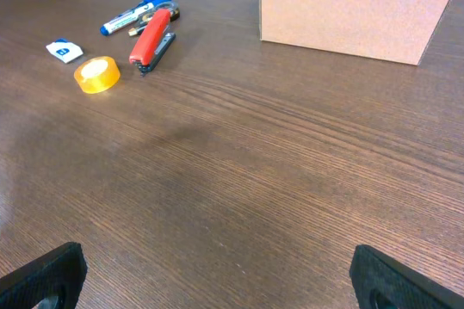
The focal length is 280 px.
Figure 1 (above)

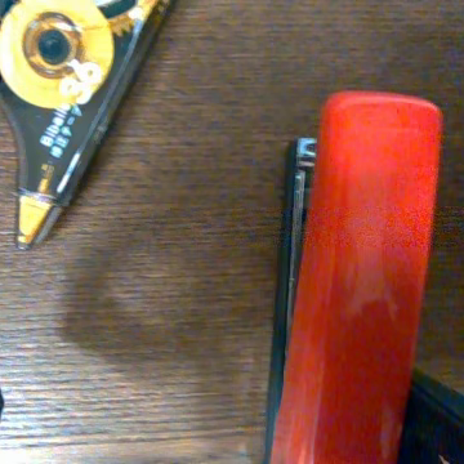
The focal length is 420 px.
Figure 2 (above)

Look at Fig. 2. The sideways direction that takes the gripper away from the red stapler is left.
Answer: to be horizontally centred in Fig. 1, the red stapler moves right.
